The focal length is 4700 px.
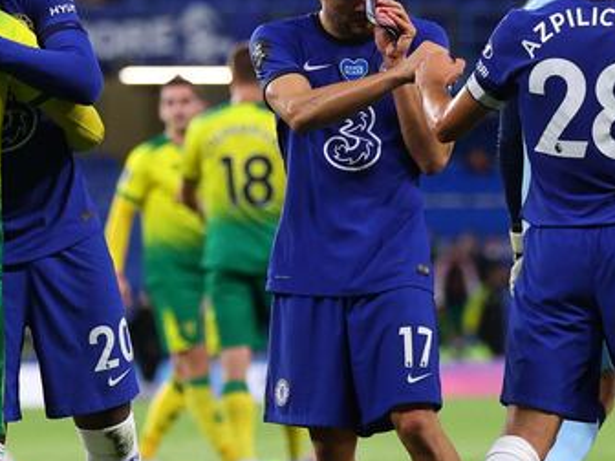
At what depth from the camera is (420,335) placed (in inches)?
548

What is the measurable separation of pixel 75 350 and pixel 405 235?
141cm

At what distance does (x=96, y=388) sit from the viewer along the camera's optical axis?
13041 millimetres

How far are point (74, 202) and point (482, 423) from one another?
26597mm

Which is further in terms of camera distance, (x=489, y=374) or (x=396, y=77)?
(x=489, y=374)

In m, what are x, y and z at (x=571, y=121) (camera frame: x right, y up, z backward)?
(0.73, 0.30, -12.96)

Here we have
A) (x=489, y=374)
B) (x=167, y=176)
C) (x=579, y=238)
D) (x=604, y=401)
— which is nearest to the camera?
(x=579, y=238)

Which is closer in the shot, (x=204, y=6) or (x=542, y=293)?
(x=542, y=293)

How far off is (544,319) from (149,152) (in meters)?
15.0

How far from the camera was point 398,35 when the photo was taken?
13.5 metres

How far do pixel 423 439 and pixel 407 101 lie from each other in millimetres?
1000

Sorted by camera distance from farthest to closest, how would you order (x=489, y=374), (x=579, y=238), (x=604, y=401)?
(x=489, y=374)
(x=604, y=401)
(x=579, y=238)

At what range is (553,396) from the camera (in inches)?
513

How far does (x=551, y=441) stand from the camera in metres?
13.2

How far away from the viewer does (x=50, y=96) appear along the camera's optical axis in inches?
493

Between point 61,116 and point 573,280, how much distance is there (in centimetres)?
149

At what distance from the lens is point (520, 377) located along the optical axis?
43.0 feet

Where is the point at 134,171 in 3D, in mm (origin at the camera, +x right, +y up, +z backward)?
(-1024, 352, -27881)

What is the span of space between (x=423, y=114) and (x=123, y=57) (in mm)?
43716

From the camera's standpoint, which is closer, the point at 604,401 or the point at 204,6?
the point at 604,401

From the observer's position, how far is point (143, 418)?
41.8 metres

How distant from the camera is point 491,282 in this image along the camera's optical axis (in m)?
59.0

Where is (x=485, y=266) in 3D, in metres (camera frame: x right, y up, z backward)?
(2.26, -0.45, -59.62)
